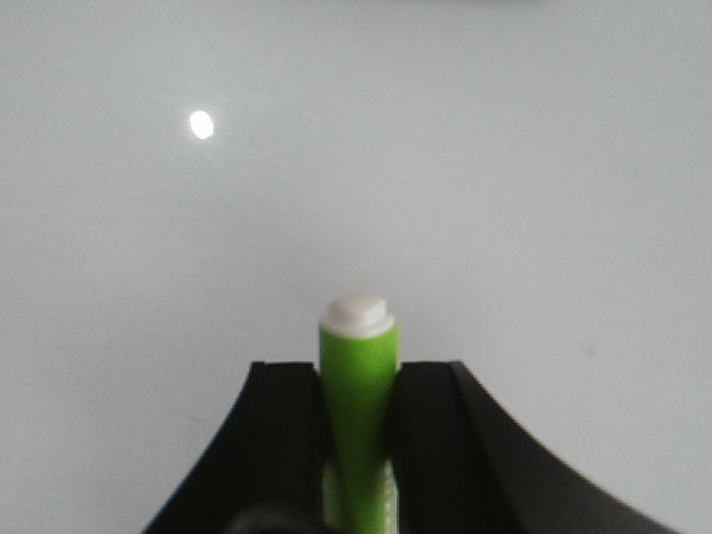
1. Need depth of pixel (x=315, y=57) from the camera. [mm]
273 mm
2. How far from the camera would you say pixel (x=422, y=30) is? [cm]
27.6 cm
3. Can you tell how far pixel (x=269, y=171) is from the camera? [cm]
26.1 cm
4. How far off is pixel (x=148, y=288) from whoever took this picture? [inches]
9.8 in
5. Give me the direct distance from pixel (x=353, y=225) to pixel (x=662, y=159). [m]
0.142 m
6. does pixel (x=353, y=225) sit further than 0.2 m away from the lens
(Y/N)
Y
